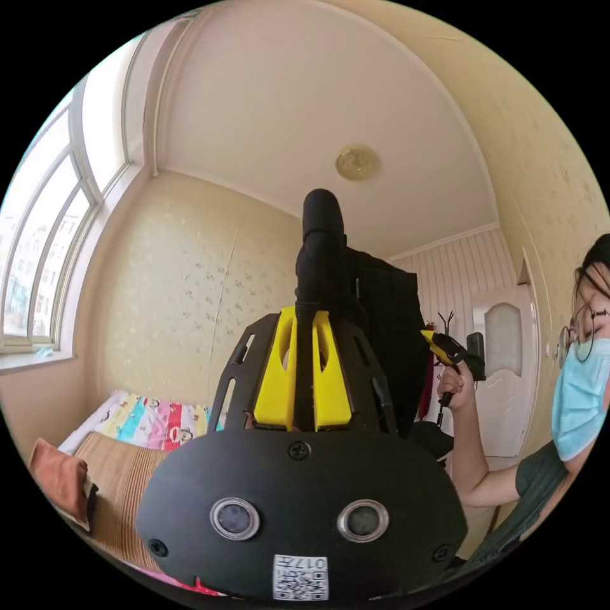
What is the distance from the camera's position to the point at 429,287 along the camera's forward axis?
2716 millimetres

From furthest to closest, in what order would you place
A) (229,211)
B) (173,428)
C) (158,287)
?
(229,211) → (158,287) → (173,428)

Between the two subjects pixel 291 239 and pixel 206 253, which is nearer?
pixel 206 253

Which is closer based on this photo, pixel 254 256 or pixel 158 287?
pixel 158 287

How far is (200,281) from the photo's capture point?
1.793 metres

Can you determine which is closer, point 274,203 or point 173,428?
point 173,428

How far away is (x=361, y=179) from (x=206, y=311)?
246.8 centimetres

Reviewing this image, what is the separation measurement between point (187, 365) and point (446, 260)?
4.035 m

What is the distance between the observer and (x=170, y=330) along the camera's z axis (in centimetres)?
152.6

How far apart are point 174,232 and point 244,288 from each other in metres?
1.102

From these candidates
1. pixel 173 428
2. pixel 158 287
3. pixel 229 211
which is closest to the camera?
pixel 173 428

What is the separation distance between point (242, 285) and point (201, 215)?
1.076 metres

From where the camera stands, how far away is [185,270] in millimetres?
1693

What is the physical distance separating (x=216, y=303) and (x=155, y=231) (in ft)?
3.784

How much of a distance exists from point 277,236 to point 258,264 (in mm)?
574

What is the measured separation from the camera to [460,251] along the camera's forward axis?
7.446 ft

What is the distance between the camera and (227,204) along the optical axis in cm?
207.0

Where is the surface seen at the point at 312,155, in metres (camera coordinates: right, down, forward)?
(0.052, -1.823, 1.641)

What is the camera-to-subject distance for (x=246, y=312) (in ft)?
6.835

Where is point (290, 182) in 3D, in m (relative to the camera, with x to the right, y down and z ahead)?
(-0.231, -1.734, 2.054)

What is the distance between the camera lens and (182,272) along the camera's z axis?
1668 mm

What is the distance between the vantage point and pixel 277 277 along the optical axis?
240.9 centimetres

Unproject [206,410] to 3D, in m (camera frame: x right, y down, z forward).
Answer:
(-1.032, 1.011, 1.502)
